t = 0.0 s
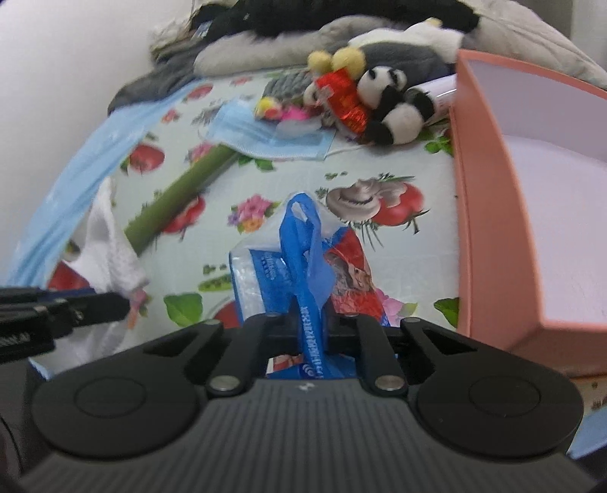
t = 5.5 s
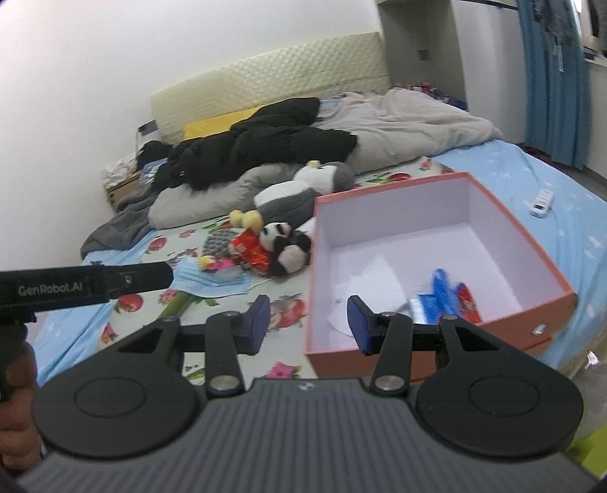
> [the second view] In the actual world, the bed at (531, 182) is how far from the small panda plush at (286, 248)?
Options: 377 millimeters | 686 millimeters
686 millimeters
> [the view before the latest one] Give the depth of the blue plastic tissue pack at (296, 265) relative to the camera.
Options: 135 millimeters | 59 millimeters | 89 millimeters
135 millimeters
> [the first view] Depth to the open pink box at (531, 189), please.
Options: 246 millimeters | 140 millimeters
246 millimeters
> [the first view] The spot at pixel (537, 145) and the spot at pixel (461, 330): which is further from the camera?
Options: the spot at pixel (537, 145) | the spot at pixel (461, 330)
the spot at pixel (537, 145)
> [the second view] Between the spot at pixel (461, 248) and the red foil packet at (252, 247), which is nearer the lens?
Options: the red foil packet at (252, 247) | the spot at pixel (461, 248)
the spot at pixel (461, 248)
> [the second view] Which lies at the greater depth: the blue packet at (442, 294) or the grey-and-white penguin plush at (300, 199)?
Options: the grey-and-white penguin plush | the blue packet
the grey-and-white penguin plush
